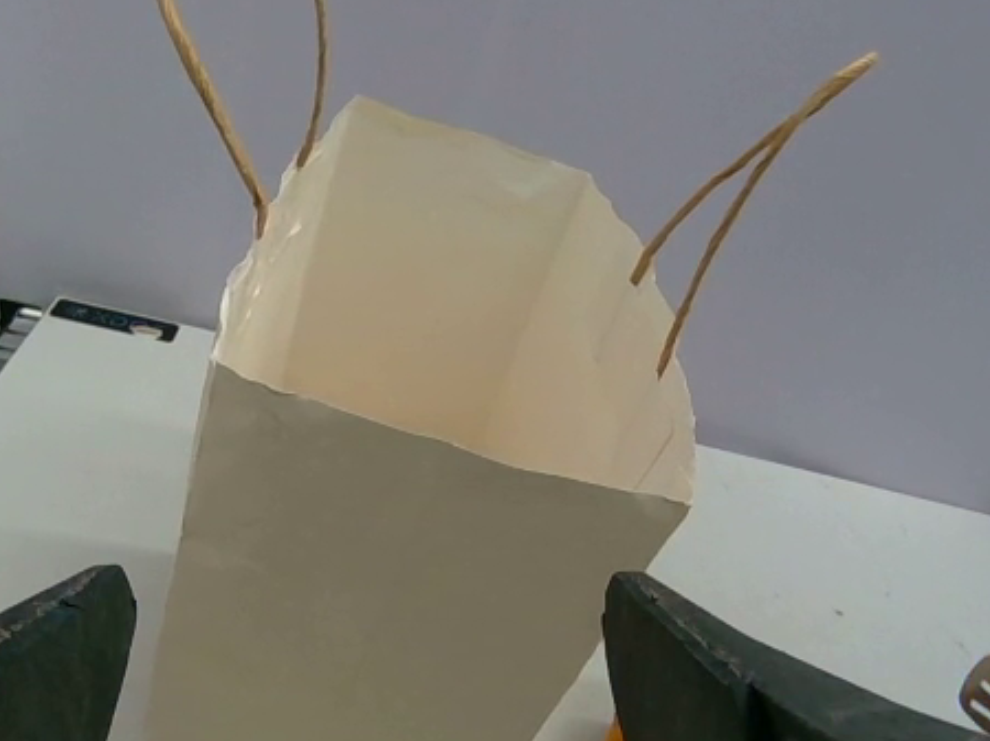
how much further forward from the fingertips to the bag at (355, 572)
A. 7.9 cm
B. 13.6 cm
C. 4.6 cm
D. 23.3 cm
C
